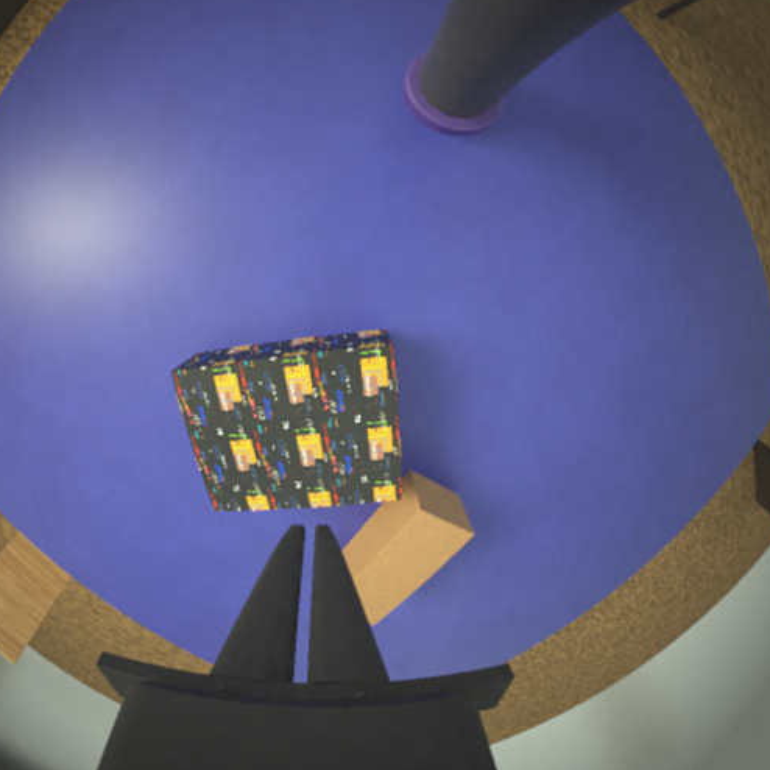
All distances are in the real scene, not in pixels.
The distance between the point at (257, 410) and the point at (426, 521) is 18.3 centimetres.
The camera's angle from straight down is 20°.
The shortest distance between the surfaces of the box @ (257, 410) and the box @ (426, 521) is 1.6 centimetres.
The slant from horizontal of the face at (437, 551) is 0°.
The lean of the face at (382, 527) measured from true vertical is 0°.
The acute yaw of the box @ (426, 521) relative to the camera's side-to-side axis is 56°.
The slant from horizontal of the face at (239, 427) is 0°.
